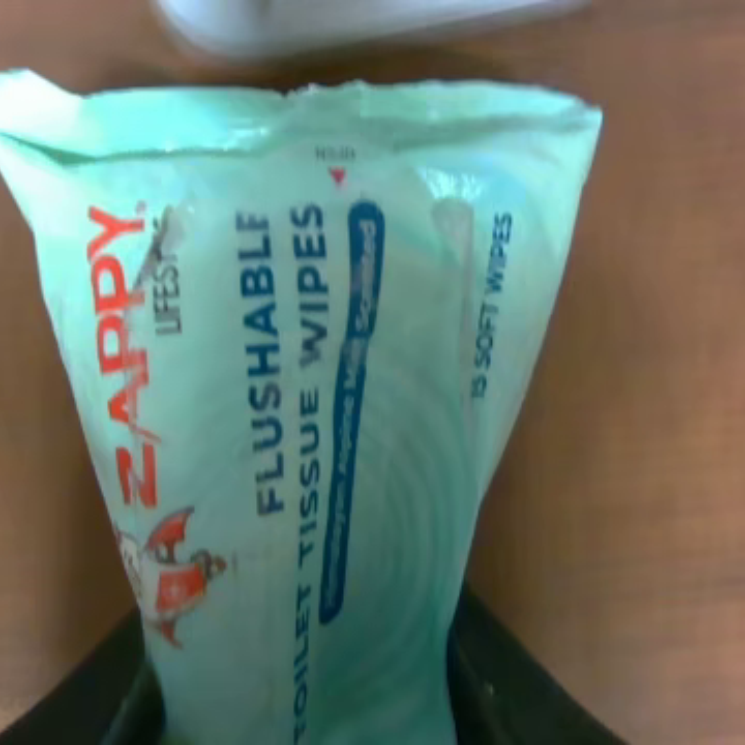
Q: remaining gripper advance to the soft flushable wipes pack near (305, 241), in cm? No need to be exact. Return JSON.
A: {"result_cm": 1}
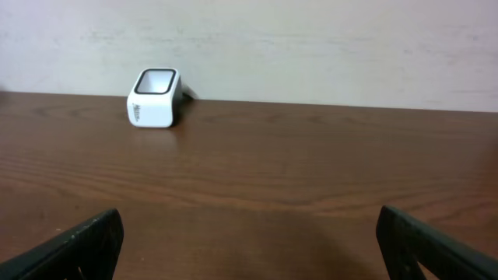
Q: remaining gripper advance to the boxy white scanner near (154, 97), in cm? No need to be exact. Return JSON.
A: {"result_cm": 39}
